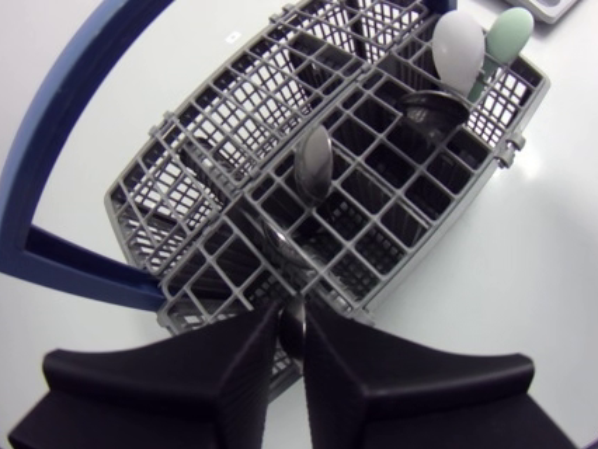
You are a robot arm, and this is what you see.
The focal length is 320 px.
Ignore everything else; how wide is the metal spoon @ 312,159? about 1.4 cm
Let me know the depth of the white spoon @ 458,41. about 9.8 cm
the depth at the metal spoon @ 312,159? about 11.0 cm
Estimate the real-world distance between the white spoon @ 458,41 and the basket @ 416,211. about 7.3 cm
